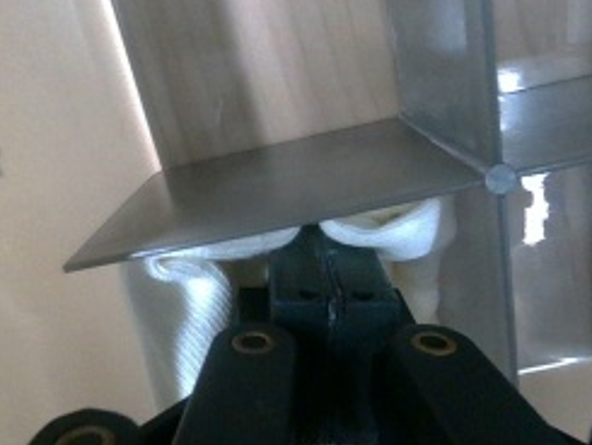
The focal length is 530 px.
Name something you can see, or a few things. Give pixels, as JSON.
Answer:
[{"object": "grey divider", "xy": [305, 185]}]

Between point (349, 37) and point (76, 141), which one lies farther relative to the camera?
point (349, 37)

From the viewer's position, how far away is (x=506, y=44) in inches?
4.38

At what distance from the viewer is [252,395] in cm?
6.1

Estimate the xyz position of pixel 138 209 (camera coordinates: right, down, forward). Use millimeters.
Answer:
(-28, -2, 92)

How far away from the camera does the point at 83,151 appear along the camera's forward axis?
0.09 m

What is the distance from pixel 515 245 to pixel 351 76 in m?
0.06

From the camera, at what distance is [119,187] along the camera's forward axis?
10.2cm

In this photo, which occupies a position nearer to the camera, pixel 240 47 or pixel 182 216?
pixel 182 216

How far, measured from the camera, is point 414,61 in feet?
0.37

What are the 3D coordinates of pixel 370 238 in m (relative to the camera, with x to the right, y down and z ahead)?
(0.013, 0.003, 0.096)

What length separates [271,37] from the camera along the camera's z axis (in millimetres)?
109

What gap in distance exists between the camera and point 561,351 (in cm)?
13.7

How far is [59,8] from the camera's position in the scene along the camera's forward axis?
0.294 ft

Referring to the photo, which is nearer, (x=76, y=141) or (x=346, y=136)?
(x=76, y=141)

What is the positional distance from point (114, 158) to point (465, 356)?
0.07 meters

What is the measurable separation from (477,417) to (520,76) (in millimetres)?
80

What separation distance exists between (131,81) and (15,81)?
0.04 meters
